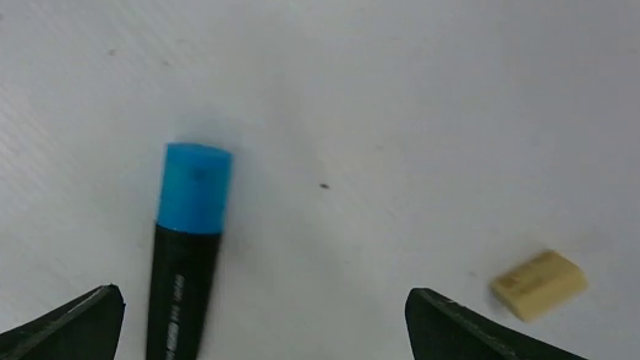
Question: To move the beige eraser away from the middle of the image, do I slide it left or right?
Answer: Right

Question: Which border of the frame, left or right, lies nearest the beige eraser?
Answer: Right

